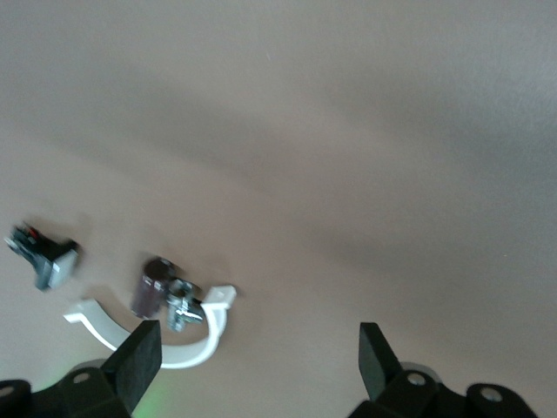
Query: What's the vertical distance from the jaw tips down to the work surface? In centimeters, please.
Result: 13.2 centimetres
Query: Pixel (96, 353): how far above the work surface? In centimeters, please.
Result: 0.0 centimetres
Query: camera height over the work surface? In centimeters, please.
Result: 24.2 centimetres
